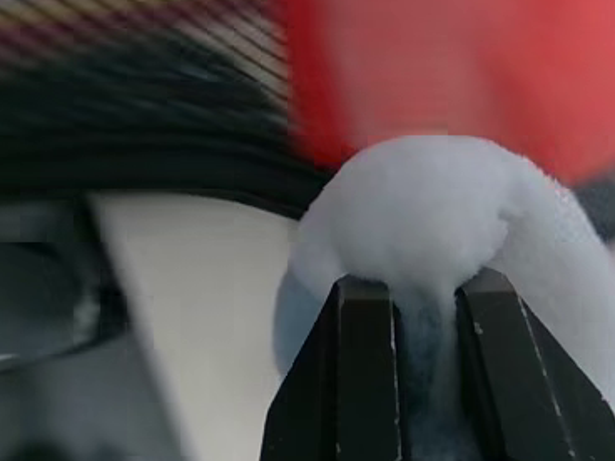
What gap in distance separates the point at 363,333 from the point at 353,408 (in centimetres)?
1.2

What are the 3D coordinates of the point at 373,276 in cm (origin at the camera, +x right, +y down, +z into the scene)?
(0.9, 0.6, 9.1)

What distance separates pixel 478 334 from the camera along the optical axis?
0.254 ft

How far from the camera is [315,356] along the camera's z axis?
7.8 centimetres

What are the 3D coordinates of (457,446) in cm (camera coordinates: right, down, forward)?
(1.7, 2.5, 7.5)

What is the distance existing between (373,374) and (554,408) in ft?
0.06

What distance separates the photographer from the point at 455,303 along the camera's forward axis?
8.7cm

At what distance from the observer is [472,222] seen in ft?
0.31

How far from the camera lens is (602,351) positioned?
96 millimetres

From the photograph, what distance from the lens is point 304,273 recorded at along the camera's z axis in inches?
4.07

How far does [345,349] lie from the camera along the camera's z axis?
0.07m

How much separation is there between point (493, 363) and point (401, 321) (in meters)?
0.02

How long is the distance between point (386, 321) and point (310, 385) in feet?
0.04

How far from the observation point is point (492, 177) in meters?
0.10

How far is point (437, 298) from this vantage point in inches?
3.42

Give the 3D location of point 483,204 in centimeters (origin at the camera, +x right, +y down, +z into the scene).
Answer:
(2.6, -0.4, 9.7)
